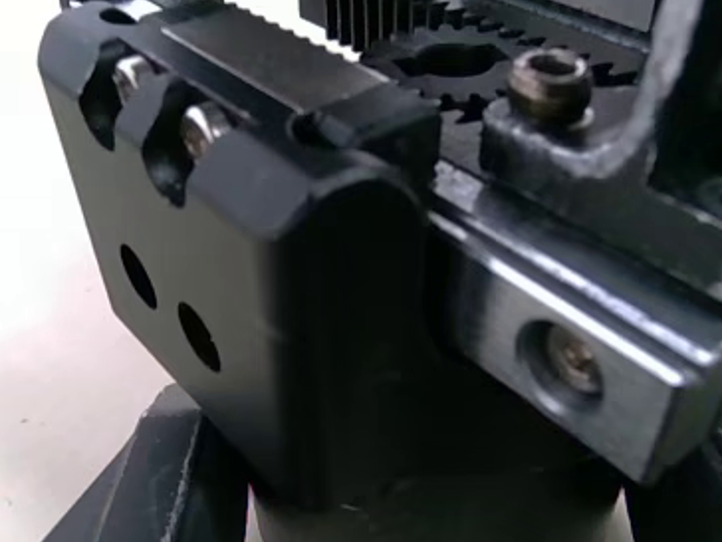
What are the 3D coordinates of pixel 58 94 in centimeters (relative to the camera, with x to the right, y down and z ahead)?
(-2.6, -1.5, 6.8)

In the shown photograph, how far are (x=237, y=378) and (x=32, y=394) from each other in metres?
0.066

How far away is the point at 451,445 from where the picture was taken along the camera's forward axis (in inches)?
2.47

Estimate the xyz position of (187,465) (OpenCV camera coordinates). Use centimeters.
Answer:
(-1.5, 1.7, 6.8)

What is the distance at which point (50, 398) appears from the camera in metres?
0.112

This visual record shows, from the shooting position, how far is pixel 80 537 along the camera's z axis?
2.46 inches

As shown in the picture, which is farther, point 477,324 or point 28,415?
point 28,415

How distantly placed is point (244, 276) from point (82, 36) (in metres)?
0.029

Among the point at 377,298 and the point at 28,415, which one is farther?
the point at 28,415

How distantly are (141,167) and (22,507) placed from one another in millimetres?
61

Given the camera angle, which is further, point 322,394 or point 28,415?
point 28,415

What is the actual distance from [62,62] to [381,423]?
0.040 m

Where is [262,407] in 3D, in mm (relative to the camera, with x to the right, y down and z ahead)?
(-7, 10, 58)

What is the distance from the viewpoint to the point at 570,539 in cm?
7.8

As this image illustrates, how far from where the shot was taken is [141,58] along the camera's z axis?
65 mm

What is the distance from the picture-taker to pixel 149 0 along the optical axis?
6.9cm

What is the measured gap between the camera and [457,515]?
0.071 m

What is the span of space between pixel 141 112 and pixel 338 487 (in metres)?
0.032

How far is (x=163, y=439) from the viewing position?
0.070m

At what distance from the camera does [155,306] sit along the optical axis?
6.4 centimetres
